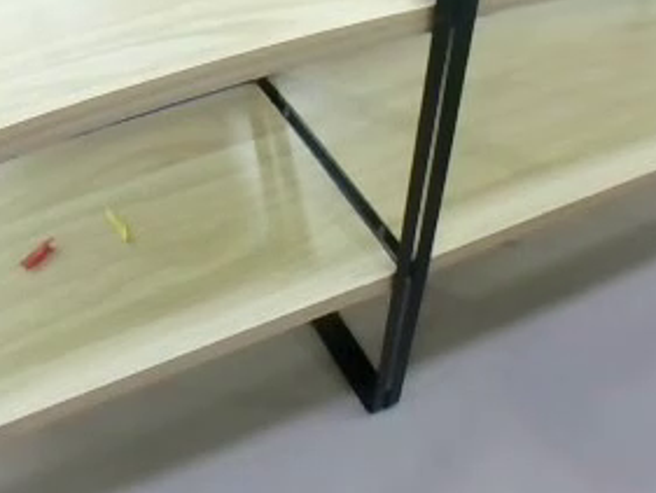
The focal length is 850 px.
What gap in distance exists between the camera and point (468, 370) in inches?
25.26

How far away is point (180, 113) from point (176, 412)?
0.216 meters

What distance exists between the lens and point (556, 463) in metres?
0.596

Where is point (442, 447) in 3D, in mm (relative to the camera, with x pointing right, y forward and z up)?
(85, 598, -143)

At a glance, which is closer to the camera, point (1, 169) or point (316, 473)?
point (1, 169)

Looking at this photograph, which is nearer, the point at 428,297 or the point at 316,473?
the point at 316,473

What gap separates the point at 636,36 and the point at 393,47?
0.215 meters

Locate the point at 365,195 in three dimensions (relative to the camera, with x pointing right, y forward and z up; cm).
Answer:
(2.4, 53.4, 3.3)

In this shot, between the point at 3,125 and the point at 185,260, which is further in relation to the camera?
the point at 185,260

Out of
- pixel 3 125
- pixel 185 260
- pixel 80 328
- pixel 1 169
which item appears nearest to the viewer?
pixel 3 125

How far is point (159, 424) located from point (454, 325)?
243mm

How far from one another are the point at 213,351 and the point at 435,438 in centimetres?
21.8

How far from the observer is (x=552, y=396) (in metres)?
0.633

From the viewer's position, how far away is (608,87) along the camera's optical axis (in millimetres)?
626

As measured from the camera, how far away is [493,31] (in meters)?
0.663

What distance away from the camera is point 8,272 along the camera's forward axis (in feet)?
1.578

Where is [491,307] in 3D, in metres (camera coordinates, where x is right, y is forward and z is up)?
(0.134, 0.683, -0.047)

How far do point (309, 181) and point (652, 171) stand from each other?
0.793 feet

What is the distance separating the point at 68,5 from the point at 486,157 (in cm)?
30.6

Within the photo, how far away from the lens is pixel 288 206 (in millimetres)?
526

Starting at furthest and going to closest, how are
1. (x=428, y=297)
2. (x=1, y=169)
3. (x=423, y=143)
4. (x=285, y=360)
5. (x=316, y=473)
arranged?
(x=428, y=297)
(x=285, y=360)
(x=316, y=473)
(x=1, y=169)
(x=423, y=143)

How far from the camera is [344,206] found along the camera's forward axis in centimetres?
52.9

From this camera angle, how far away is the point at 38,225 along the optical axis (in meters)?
0.508
